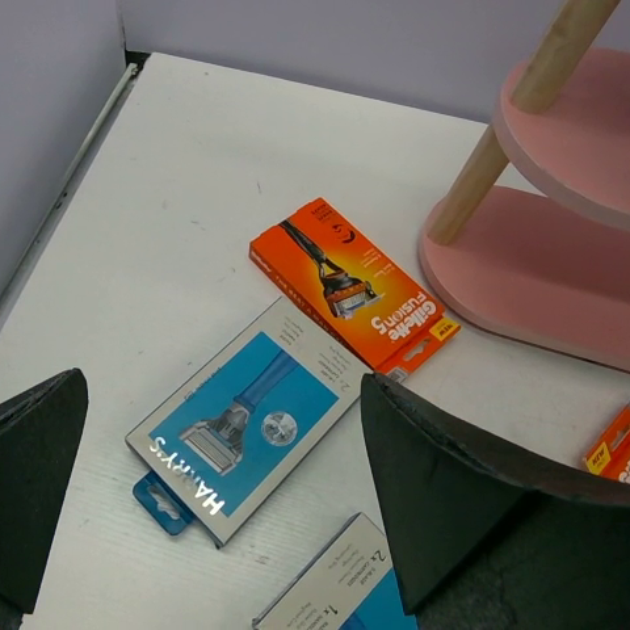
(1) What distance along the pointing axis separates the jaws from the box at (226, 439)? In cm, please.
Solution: approx. 10.6cm
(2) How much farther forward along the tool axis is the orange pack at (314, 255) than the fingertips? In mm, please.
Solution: approx. 291mm
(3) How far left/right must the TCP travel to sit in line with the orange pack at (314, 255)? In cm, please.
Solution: 7.1cm right
